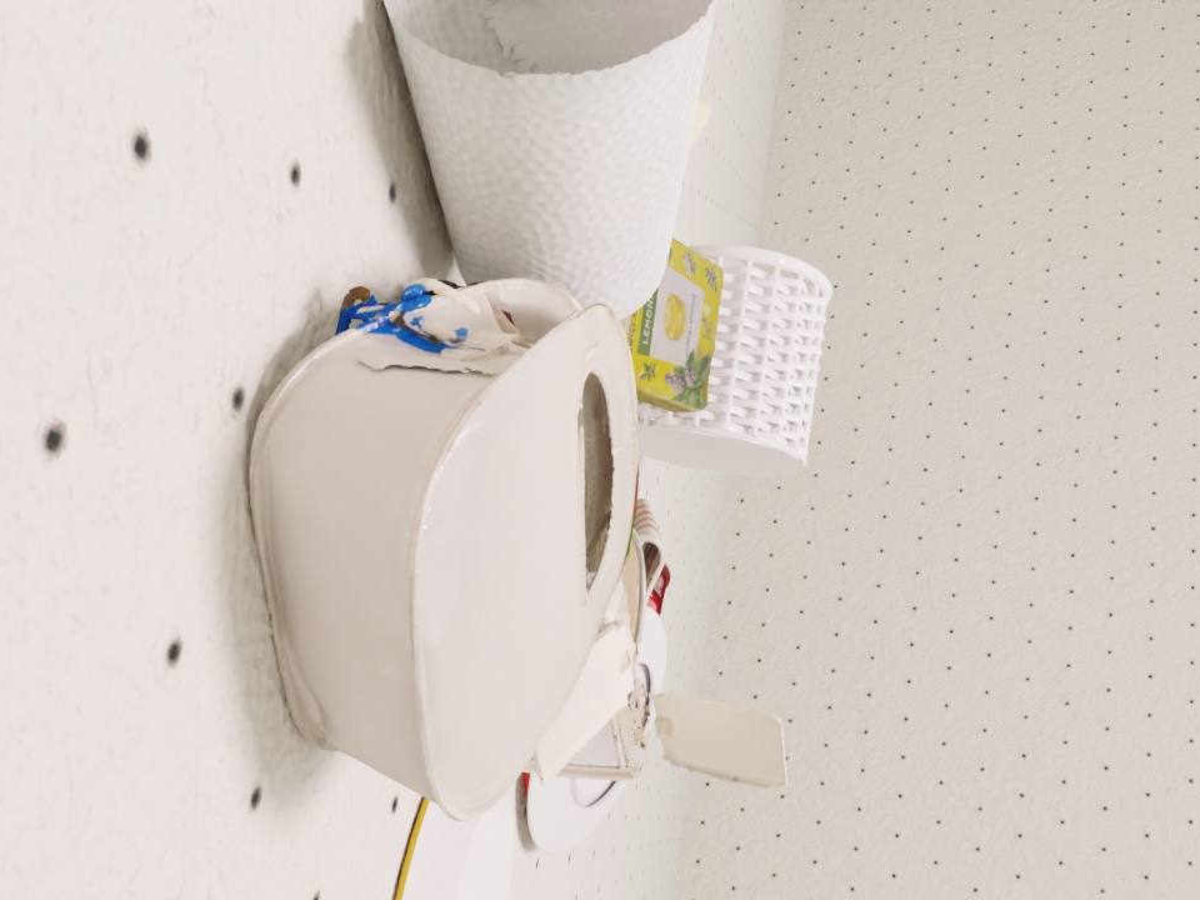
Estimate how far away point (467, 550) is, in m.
0.422
